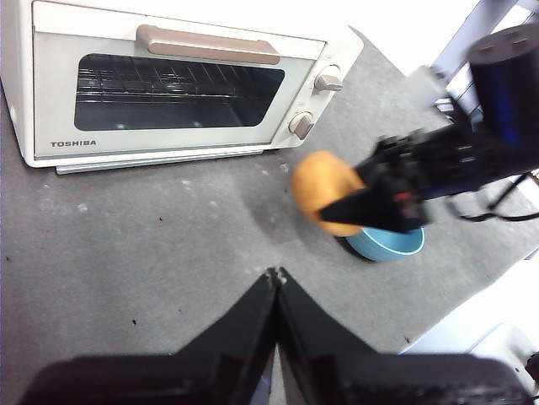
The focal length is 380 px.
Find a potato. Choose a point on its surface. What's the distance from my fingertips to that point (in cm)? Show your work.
Where the fingertips would meet: at (278, 294), depth: about 12.3 cm
Potato: at (324, 190), depth: about 37.9 cm
Ahead = object depth - fingertip depth = 37.9 - 12.3 = 25.6 cm
Right of the fingertips: about 4.8 cm
Down from the fingertips: about -4.2 cm
Total distance = sqrt(ahead^2 + right^2 + down^2) = sqrt(25.6^2 + 4.8^2 + (-4.2)^2) = 26.4 cm
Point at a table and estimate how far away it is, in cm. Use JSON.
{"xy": [152, 254], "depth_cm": 40.2}
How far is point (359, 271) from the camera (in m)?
0.514
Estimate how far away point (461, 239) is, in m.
0.669
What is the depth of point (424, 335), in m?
0.491
